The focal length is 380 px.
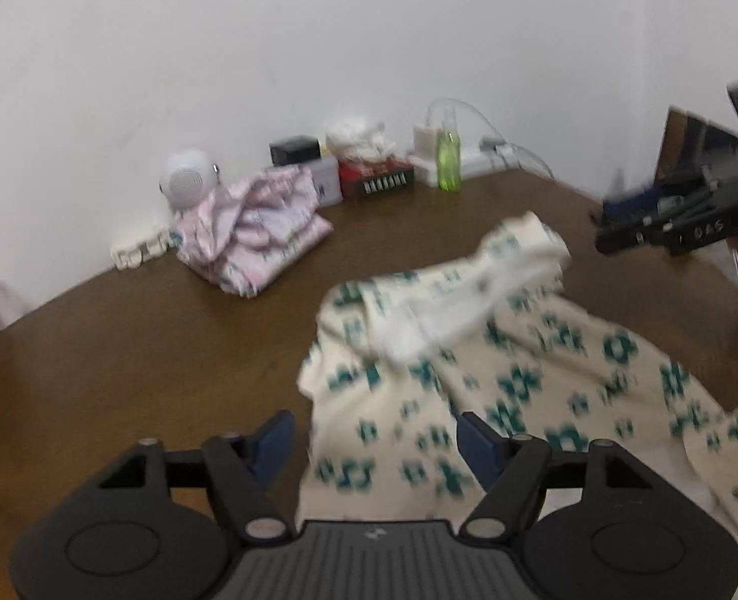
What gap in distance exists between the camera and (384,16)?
451 millimetres

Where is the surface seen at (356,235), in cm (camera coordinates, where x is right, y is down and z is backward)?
(-1.5, -8.2, -47.3)

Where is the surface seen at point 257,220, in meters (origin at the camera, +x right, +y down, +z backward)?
(-0.118, -0.085, -0.381)

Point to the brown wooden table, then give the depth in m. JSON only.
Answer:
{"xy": [150, 348], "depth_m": 0.338}

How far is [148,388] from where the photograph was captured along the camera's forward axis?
0.966 feet

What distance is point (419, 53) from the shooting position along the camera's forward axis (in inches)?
19.92

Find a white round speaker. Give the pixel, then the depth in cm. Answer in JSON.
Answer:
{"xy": [185, 182], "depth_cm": 42.2}

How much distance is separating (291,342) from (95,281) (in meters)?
0.392

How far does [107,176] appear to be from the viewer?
1.332 feet

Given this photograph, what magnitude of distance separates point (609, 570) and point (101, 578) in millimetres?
82

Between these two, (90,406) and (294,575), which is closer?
(294,575)

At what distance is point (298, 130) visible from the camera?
0.505m

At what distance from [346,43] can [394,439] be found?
523 mm

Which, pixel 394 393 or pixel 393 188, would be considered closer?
pixel 394 393

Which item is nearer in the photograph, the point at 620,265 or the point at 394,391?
the point at 394,391

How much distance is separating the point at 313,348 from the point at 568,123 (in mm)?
777

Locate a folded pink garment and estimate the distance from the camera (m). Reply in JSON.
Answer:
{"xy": [256, 227], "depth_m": 0.375}

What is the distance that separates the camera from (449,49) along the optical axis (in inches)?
20.45

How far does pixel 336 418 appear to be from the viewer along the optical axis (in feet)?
0.848

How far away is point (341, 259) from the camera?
1.417 ft
